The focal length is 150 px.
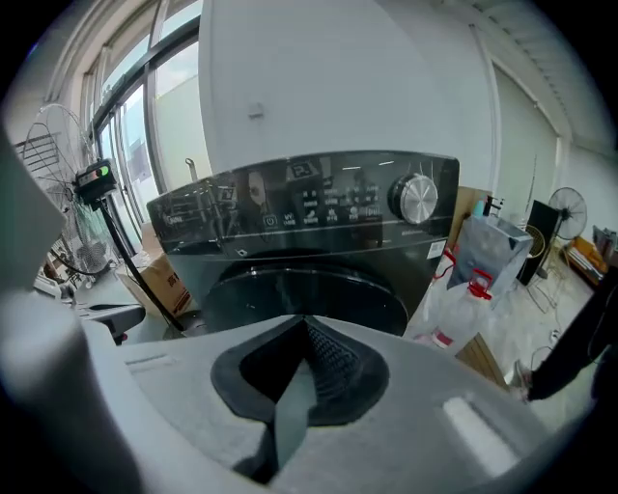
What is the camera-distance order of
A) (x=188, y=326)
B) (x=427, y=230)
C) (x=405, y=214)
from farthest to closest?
(x=188, y=326) > (x=427, y=230) > (x=405, y=214)

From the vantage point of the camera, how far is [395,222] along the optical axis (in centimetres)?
18.2

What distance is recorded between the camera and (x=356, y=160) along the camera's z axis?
15.0 centimetres

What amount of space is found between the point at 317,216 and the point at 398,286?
207 millimetres

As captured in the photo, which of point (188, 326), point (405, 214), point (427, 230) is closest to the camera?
point (405, 214)

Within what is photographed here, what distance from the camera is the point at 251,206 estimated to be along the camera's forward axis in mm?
182

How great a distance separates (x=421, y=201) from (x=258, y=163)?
0.207m

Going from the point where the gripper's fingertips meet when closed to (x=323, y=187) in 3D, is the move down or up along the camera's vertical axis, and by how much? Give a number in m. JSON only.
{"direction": "up", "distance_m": 0.121}

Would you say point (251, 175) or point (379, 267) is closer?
point (251, 175)

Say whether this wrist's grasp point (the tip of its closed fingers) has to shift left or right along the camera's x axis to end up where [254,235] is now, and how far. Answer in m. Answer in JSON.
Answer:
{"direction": "left", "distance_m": 0.066}

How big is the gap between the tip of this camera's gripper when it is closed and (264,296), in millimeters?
136

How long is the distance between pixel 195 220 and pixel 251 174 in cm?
12.5

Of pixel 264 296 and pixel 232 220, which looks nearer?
pixel 232 220

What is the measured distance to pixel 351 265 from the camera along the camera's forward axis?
0.216 meters

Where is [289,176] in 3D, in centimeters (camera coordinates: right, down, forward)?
(-2.0, -8.1, 16.2)

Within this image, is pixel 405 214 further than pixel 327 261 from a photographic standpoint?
No

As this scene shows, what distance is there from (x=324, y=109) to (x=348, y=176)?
0.128 m

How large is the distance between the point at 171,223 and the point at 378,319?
41.8cm

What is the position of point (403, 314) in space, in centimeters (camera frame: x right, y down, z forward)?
(18.3, 13.1, 23.0)

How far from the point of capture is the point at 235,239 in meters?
0.207

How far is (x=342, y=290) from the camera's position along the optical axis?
20.9 cm

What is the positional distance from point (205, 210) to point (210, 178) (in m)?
0.050

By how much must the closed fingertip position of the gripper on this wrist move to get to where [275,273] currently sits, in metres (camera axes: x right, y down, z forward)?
(-0.036, -0.012, 0.098)

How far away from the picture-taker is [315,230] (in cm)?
19.1

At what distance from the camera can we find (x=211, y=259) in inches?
9.19

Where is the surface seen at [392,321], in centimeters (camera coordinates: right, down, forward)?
(16.7, 14.9, 23.9)

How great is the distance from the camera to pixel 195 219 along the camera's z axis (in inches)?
7.82
